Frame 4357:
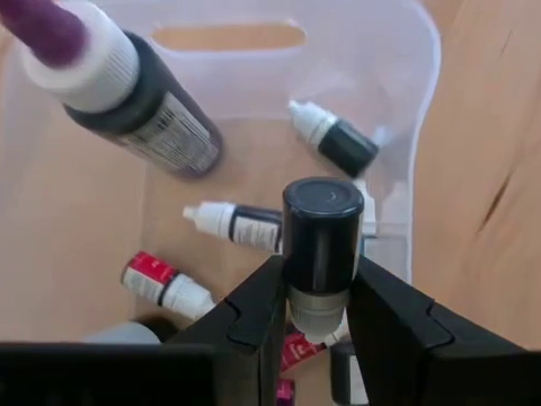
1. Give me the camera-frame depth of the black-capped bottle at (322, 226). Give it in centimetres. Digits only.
7.7
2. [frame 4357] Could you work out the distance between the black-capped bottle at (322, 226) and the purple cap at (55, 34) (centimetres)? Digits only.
8.1
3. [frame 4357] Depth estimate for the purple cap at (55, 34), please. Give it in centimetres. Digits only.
9.1
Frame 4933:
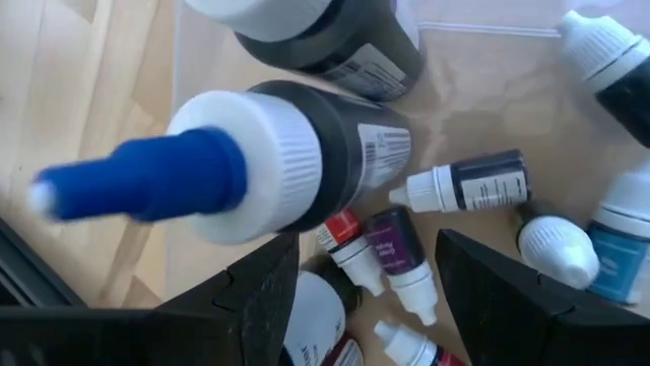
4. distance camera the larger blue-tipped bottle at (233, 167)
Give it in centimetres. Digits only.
5.6
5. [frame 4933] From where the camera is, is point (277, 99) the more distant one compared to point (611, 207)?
Nope.
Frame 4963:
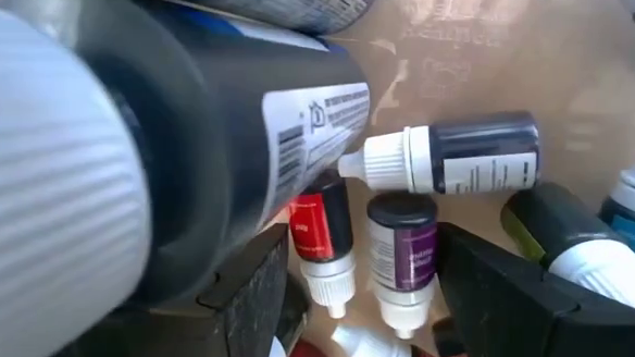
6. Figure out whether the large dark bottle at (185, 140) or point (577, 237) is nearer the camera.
large dark bottle at (185, 140)
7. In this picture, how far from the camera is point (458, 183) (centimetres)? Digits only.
8.3
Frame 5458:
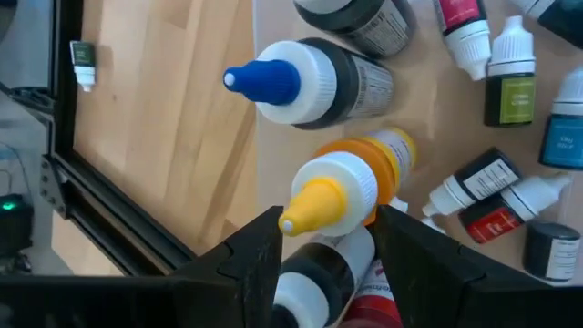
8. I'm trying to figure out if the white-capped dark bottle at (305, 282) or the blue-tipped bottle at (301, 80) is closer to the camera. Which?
blue-tipped bottle
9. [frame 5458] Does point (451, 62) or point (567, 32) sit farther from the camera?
point (451, 62)
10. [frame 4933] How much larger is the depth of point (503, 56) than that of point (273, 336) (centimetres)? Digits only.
4.5
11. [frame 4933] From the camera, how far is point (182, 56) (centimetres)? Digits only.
17.9
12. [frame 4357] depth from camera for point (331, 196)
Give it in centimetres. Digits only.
8.2
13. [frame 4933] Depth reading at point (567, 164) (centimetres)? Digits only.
12.1
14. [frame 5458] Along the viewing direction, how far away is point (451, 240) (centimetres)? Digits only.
7.5
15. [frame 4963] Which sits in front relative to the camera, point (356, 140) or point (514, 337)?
point (514, 337)
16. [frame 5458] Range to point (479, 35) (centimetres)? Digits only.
13.5
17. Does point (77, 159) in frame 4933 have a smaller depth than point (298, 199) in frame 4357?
Nope.
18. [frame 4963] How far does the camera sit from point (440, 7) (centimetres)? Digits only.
9.3
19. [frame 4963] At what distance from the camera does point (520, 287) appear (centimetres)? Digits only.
6.5
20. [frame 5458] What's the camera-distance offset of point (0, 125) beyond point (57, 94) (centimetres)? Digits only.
217.8
